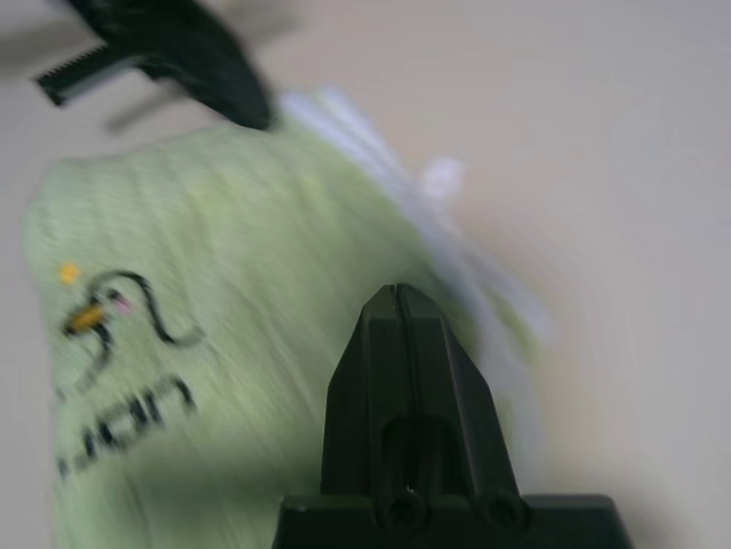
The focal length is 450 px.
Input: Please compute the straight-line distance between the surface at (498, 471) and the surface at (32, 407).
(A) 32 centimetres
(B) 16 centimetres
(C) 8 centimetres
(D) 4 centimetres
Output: B
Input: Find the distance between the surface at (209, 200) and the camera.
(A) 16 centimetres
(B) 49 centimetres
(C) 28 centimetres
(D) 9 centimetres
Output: A
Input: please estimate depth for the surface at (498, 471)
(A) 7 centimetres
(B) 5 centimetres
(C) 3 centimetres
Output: A
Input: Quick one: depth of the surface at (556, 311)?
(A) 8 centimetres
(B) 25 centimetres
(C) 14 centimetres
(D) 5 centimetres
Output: C
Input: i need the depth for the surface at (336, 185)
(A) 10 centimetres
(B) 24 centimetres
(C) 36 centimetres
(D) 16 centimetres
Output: D
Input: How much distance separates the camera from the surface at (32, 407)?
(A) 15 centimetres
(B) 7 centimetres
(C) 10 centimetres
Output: A
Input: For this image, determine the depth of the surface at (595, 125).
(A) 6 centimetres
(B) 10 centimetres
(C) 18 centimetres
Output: C
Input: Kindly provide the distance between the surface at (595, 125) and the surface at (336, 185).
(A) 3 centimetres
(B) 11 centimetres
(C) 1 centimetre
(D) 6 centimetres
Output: B
